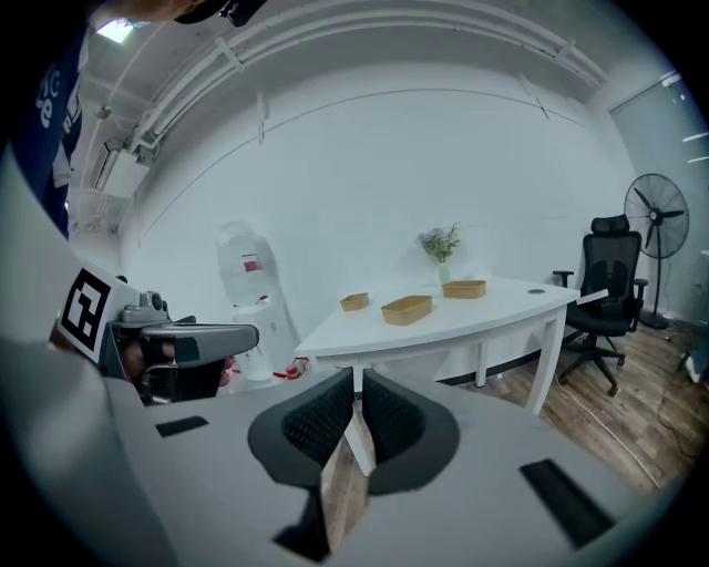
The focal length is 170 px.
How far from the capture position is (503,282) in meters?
0.641

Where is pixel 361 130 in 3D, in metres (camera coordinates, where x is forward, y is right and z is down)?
(0.877, 0.020, -1.034)

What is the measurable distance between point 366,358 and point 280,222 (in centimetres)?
102.1

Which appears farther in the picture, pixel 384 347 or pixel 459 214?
pixel 459 214

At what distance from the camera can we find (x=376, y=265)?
992mm

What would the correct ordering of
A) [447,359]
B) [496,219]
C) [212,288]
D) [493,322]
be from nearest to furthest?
[493,322] < [496,219] < [447,359] < [212,288]

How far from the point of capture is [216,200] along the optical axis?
1.071 metres

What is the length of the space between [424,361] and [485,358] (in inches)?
16.90

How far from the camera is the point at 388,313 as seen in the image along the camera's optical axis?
0.502 meters

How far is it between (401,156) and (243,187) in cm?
116.3

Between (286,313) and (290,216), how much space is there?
2.182 ft

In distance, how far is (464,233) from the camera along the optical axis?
891 mm

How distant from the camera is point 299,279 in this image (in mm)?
1069

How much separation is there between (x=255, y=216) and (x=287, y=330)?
33.36 inches

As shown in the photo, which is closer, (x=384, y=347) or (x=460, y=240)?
(x=384, y=347)

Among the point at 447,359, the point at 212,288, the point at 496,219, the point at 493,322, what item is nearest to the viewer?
the point at 493,322

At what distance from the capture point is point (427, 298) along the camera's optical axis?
556 millimetres

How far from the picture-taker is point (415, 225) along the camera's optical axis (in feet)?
3.042

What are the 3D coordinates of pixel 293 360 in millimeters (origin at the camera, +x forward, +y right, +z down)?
(1037, -444, 508)

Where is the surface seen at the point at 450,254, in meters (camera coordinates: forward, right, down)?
(0.834, 0.496, -0.170)

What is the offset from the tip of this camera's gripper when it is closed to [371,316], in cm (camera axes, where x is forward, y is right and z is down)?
(52.5, 5.7, 6.4)

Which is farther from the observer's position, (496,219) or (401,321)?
(496,219)

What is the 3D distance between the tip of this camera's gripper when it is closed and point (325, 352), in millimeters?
357

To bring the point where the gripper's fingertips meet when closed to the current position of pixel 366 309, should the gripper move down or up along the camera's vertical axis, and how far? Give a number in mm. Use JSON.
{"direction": "down", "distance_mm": 54}

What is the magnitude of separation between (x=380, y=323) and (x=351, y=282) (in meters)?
0.527

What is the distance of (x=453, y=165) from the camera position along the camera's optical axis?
2.750ft

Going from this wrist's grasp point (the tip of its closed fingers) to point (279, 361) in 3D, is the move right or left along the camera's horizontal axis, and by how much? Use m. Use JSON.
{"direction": "left", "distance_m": 0.471}
